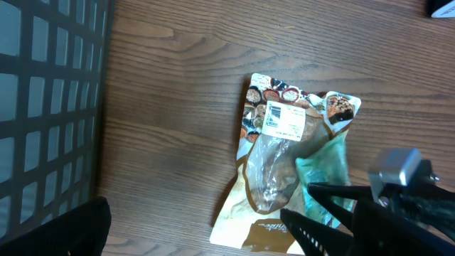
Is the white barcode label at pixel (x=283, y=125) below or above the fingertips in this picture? above
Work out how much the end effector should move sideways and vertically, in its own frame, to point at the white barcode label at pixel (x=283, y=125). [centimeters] 6.5 to the right; 4.5 down
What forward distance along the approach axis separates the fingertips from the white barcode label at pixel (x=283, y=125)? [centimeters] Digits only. 17.8
